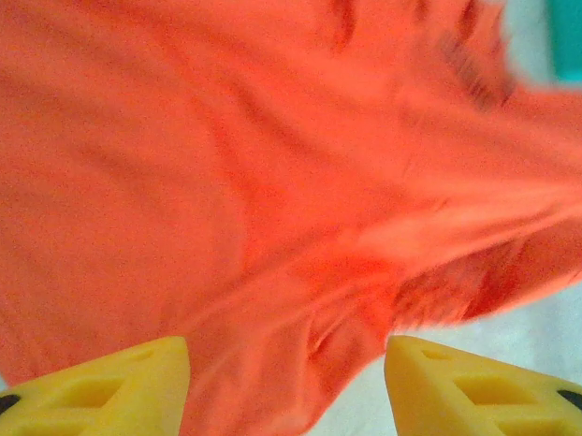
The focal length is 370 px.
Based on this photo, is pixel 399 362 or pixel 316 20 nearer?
pixel 399 362

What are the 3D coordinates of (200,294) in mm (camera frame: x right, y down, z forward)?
(-50, 42, 201)

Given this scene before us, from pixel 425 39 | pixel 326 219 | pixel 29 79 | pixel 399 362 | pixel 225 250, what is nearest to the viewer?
pixel 399 362

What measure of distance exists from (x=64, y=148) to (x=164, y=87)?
0.197ft

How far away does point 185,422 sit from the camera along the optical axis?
0.628ft

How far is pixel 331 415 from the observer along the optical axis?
25.4cm

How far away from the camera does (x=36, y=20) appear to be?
0.166m

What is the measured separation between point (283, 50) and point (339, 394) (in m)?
0.233

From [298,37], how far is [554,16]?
36.1cm

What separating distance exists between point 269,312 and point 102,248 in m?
0.100

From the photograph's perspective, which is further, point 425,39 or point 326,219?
point 425,39

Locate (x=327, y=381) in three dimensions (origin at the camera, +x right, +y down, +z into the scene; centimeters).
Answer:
(2.4, 10.8, 24.4)

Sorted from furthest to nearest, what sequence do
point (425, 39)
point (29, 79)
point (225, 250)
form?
point (425, 39), point (225, 250), point (29, 79)

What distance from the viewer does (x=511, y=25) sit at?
393mm

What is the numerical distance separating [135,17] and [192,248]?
125mm

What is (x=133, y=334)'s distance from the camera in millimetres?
183

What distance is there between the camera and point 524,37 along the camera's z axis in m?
0.406

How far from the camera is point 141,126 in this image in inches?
7.54

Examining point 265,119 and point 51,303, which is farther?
point 265,119

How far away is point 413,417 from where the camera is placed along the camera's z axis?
3.02 inches

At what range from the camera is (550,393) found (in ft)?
0.207

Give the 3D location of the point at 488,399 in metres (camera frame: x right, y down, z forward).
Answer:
(0.039, 0.036, 0.073)
